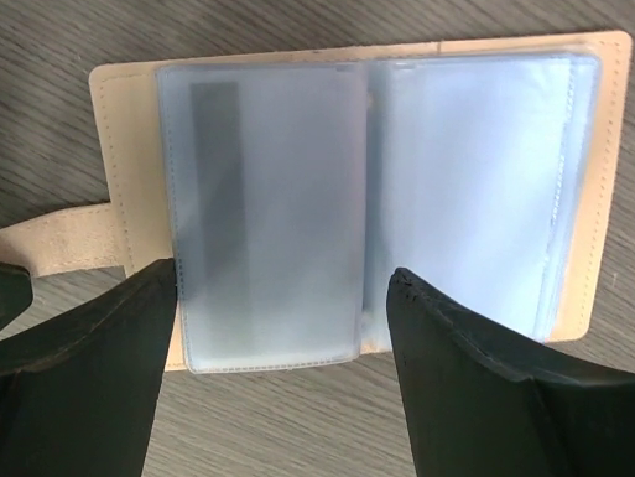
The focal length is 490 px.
(1) how much further is pixel 462,190 than pixel 427,436 from the cam
Reply in plain English.
Solution: Depth difference is 1.7 in.
(2) I want to know how far pixel 443,175 is from the camera. Reply in plain English.
Solution: 6.0 in, roughly.
(3) Based on this photo, what's the distance between pixel 443,175 and pixel 103,148? Reply in plain English.
Solution: The distance is about 4.1 in.
(4) depth of pixel 530,61
Reply in plain English.
Solution: Close to 5.7 in.
(5) Quick one: depth of pixel 551,58? Reply in plain English.
Solution: 5.7 in from the camera.
